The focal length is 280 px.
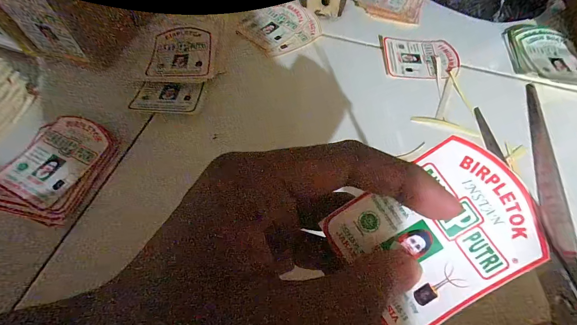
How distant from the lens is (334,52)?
11.26 inches

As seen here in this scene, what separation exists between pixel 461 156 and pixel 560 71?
26.5cm

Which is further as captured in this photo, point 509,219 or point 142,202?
point 142,202

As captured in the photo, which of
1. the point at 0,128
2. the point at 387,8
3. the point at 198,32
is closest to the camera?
the point at 0,128

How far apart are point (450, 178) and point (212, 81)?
0.208m

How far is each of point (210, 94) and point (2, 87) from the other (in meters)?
0.158

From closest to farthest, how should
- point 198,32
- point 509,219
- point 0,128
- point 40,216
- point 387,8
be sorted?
point 509,219 → point 40,216 → point 0,128 → point 198,32 → point 387,8

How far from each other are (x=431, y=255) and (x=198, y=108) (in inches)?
7.73

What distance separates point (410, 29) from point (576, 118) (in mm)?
169

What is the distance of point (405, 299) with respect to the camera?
0.111 meters

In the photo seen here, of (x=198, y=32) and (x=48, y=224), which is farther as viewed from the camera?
(x=198, y=32)

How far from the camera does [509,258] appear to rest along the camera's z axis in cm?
10.6

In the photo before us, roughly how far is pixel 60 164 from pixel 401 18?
0.343 metres

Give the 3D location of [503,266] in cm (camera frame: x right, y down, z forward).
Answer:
(8.0, 3.9, 10.6)

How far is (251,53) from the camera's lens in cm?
27.8

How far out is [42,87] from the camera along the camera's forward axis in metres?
0.241

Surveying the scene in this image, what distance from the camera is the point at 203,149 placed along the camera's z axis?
8.95 inches

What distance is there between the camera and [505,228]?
0.107m

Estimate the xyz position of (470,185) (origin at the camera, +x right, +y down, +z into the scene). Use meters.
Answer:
(0.069, 0.009, 0.109)

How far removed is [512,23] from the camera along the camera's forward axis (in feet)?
0.986

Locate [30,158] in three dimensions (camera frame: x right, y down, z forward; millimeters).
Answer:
(-189, -3, 208)

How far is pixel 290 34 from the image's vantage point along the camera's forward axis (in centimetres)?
29.6

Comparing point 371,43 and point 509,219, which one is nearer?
point 509,219
